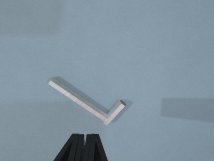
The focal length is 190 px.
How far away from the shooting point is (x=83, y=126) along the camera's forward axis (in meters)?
0.142

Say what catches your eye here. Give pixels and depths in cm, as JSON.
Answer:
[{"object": "hex key", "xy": [86, 104], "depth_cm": 12.9}]

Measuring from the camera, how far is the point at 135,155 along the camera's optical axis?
0.152m

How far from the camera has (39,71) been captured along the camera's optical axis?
0.125 meters

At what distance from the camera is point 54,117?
0.455 feet

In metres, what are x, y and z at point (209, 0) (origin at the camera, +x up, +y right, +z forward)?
(0.046, 0.059, 0.108)

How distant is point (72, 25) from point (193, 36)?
74 mm

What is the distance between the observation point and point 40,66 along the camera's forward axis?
0.124 m

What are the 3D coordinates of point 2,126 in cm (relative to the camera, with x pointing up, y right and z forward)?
(-3.4, -7.7, 14.2)

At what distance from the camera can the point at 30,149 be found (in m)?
0.150

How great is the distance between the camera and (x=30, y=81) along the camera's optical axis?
12.8 cm

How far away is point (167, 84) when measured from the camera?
12.8 centimetres
